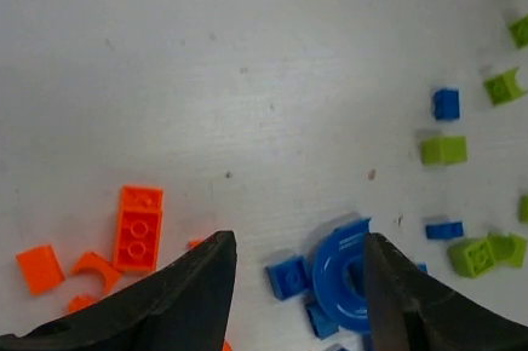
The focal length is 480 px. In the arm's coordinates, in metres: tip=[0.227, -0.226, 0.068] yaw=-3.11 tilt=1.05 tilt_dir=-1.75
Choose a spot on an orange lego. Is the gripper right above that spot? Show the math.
Orange lego: at (39, 265)
Going straight down, the gripper lands at: (258, 245)
Offset right in the picture ≈ -0.083 m
Offset up in the picture ≈ -0.008 m
Picture right, in the arm's axes = (cos(yaw), sin(yaw)) = (cos(-3.11), sin(-3.11)) = (-1.000, -0.032)
Picture up, in the arm's axes = (-sin(yaw), cos(yaw)) = (0.032, -1.000)
Move = offset right × picture right + offset up × picture up = -0.083 × (-1.000, -0.032) + (-0.008) × (0.032, -1.000) = (0.083, 0.011) m
New position = tip + move = (0.227, -0.226) + (0.083, 0.011) = (0.310, -0.215) m
Length of the move = √(0.083² + 0.011²) = 0.084 m
Lined up (within 0.02 m)? 0.084 ≥ 0.02, so no
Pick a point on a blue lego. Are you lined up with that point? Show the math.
Blue lego: at (290, 275)
Going straight down, the gripper lands at: (258, 245)
Offset right in the picture ≈ 0.013 m
Offset up in the picture ≈ -0.013 m
Picture right, in the arm's axes = (cos(yaw), sin(yaw)) = (cos(-3.11), sin(-3.11)) = (-1.000, -0.032)
Picture up, in the arm's axes = (-sin(yaw), cos(yaw)) = (0.032, -1.000)
Move = offset right × picture right + offset up × picture up = 0.013 × (-1.000, -0.032) + (-0.013) × (0.032, -1.000) = (-0.013, 0.013) m
New position = tip + move = (0.227, -0.226) + (-0.013, 0.013) = (0.214, -0.213) m
Length of the move = √((-0.013)² + 0.013²) = 0.018 m
Lined up (within 0.02 m)? 0.018 < 0.02, so yes
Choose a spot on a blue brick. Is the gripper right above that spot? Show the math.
Blue brick: at (446, 99)
Going straight down, the gripper lands at: (258, 245)
Offset right in the picture ≈ 0.095 m
Offset up in the picture ≈ 0.074 m
Picture right, in the arm's axes = (cos(yaw), sin(yaw)) = (cos(-3.11), sin(-3.11)) = (-1.000, -0.032)
Picture up, in the arm's axes = (-sin(yaw), cos(yaw)) = (0.032, -1.000)
Move = offset right × picture right + offset up × picture up = 0.095 × (-1.000, -0.032) + 0.074 × (0.032, -1.000) = (-0.093, -0.077) m
New position = tip + move = (0.227, -0.226) + (-0.093, -0.077) = (0.134, -0.303) m
Length of the move = √((-0.093)² + (-0.077)²) = 0.121 m
Lined up (within 0.02 m)? 0.121 ≥ 0.02, so no
